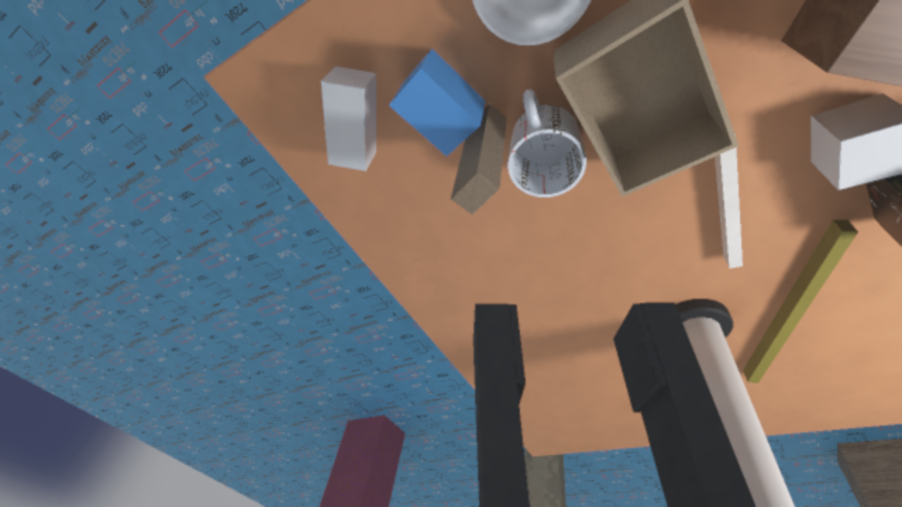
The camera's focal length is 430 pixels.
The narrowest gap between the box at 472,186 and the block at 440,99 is 5 millimeters.
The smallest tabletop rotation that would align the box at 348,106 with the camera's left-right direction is 83 deg.
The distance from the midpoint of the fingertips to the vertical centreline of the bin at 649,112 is 110 millimeters.
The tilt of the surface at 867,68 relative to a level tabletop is 0 deg.
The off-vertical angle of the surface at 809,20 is 0 deg.
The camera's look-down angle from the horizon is 47 deg.
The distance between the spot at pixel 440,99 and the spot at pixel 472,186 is 98 millimeters.
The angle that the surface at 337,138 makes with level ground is 0 deg.
